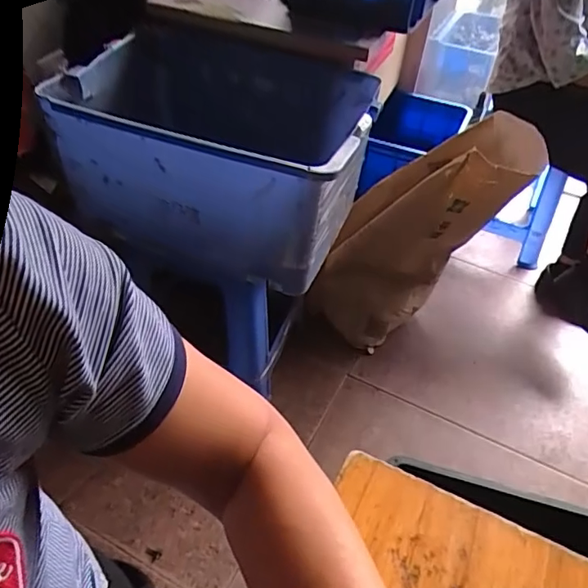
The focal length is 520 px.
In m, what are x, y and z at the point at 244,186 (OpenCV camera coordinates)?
(-0.070, -0.154, 0.745)

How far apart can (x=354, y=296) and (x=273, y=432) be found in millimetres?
1107

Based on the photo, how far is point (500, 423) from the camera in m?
1.270

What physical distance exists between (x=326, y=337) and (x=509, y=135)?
0.639 metres

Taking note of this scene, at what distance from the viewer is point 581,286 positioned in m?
1.410

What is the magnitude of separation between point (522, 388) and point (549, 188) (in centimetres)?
62.4

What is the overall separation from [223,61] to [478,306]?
107.4cm

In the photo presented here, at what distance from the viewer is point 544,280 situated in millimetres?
1590

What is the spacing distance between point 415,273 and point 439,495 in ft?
3.365

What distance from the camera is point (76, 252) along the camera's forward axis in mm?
233

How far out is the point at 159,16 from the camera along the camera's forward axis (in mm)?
923

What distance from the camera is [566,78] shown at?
1.250 meters

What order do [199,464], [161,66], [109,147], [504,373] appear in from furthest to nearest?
[504,373] > [161,66] > [109,147] > [199,464]

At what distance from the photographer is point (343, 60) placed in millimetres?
860

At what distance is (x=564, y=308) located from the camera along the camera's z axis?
148.6cm

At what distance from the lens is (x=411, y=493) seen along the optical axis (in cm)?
35.6

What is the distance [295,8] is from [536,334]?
1113mm

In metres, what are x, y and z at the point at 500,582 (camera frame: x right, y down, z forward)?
(0.128, 0.178, 0.322)

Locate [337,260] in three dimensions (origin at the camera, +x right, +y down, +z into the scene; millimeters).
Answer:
(111, -86, 1337)

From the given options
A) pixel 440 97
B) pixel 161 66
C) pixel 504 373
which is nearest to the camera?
pixel 161 66

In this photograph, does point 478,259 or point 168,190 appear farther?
point 478,259

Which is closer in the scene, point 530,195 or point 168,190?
point 168,190
